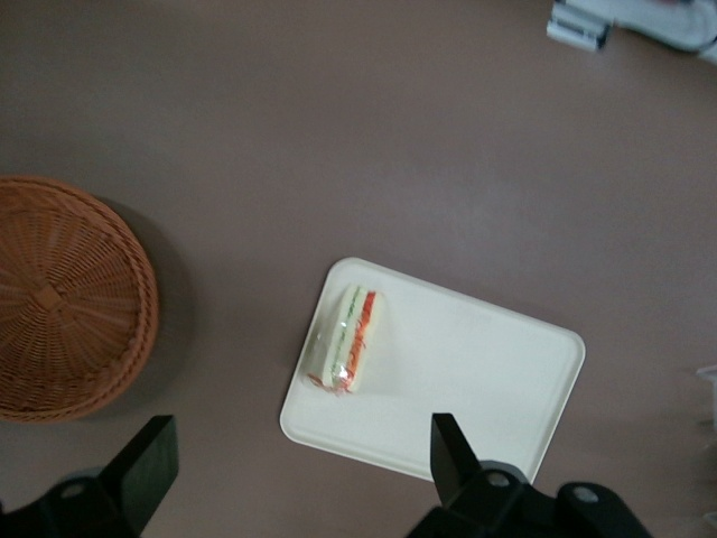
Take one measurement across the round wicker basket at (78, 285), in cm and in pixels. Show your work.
True size ≈ 27.2 cm
Edges: (78, 189), (78, 415)
Size in pixels = 415 − 189 = 226 px
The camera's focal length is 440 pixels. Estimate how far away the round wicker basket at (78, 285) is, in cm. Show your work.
Depth = focal length × true size ÷ size in pixels = 440 × 27.2 ÷ 226 = 53.0 cm
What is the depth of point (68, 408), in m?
0.53
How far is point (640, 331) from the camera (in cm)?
61.1
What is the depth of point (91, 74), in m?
0.53
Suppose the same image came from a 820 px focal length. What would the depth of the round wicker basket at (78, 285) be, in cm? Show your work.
Depth = focal length × true size ÷ size in pixels = 820 × 27.2 ÷ 226 = 98.7 cm
